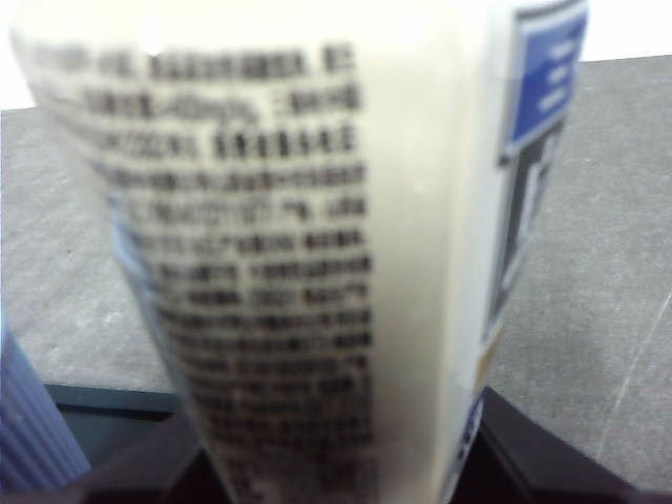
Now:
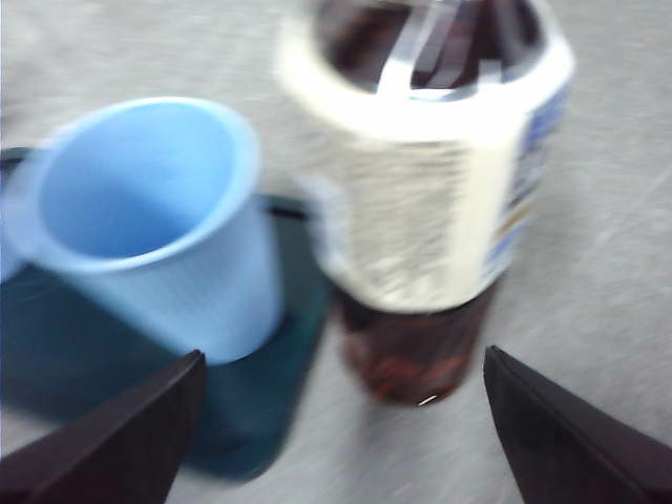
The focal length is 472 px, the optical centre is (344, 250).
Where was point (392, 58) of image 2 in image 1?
out of view
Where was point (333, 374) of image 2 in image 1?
out of view
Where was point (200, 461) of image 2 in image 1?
out of view
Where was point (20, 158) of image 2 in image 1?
out of view
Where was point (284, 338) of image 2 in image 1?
out of view
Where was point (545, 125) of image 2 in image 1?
moved
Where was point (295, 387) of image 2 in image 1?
out of view
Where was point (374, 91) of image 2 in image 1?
out of view
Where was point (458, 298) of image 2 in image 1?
out of view
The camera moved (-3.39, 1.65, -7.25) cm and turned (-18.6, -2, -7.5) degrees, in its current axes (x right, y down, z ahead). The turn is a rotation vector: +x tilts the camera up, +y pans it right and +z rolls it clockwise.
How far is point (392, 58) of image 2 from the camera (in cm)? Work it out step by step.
Match in image 1: out of view, so can't triangulate
Depth: about 8.8 cm
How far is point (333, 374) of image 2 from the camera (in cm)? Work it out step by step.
Match in image 1: out of view, so can't triangulate
Depth: about 23.6 cm
